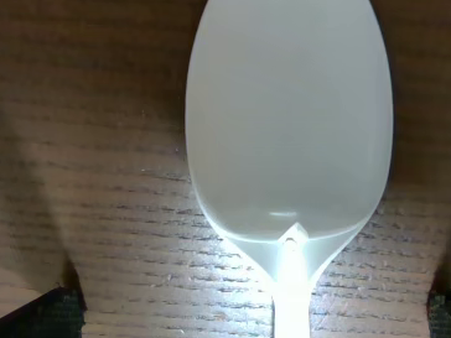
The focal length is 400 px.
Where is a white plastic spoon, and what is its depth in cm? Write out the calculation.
Location: (290, 114)
Edge pixels: (190, 168), (388, 168)
Span in pixels = 388 - 190 = 198 px
Physical span ~ 3.7 cm
Distance from the camera = focal length * physical span / span in pixels = 400 * 3.7 / 198 = 7.5 cm
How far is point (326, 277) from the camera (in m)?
0.093
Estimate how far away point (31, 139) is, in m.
0.078
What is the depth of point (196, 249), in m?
0.089
